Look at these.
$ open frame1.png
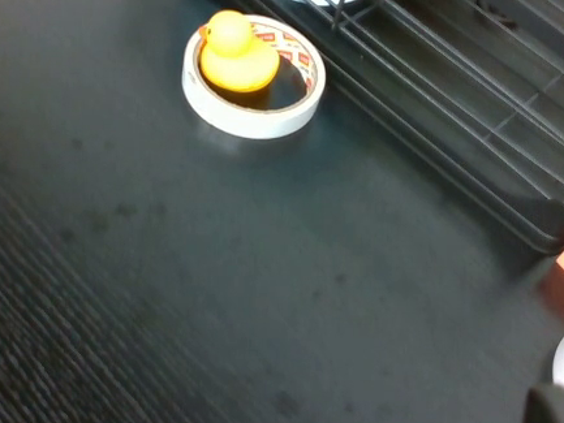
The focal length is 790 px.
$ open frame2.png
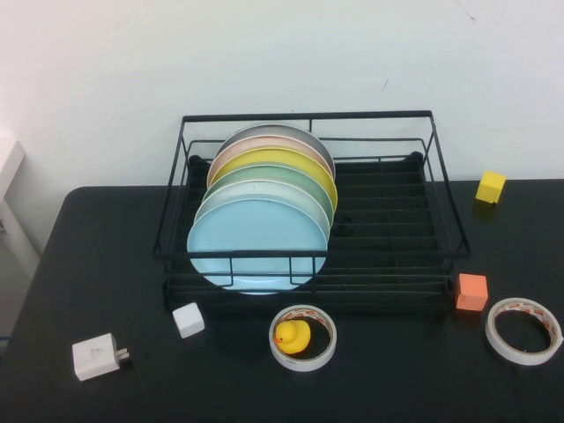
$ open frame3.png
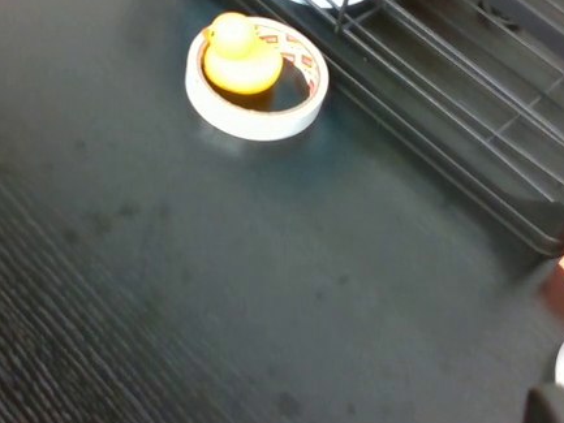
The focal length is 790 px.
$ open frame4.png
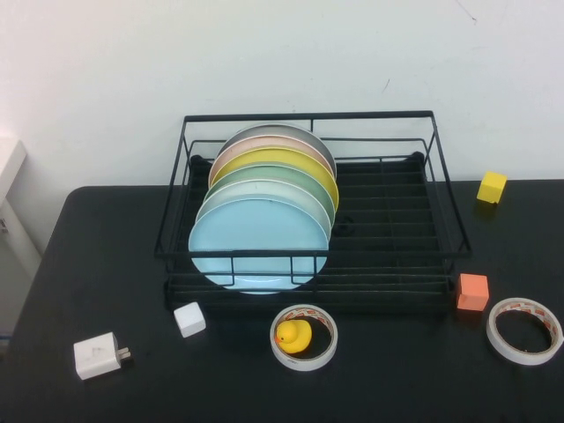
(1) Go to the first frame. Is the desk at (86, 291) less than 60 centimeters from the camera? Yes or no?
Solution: Yes.
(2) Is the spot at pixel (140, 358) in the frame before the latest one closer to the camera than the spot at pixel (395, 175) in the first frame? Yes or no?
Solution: Yes.
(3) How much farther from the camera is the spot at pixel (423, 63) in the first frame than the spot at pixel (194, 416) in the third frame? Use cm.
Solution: 16.0 centimeters.
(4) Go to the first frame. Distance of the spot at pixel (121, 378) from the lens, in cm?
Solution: 39.9 centimeters.
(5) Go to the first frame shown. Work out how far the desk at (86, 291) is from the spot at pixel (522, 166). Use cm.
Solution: 28.3 centimeters.
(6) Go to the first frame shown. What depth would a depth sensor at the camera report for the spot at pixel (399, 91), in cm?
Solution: 53.0 centimeters.
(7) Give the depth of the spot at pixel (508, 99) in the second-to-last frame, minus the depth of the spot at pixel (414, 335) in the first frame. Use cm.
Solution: 10.5 centimeters.
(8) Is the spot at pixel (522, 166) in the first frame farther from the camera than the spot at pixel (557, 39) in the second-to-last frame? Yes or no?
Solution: Yes.
